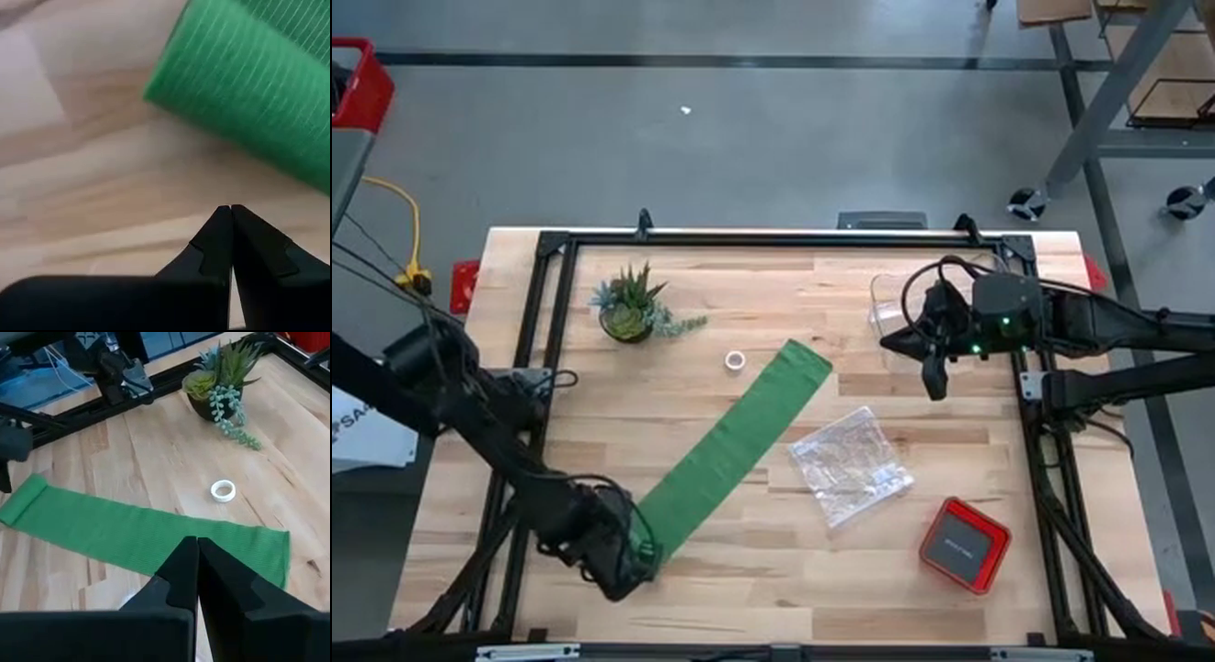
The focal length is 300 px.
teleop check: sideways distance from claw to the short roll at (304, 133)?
0.7 inches right
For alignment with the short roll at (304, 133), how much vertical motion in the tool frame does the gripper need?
1.4 inches up
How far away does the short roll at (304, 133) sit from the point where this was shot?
3.2 inches
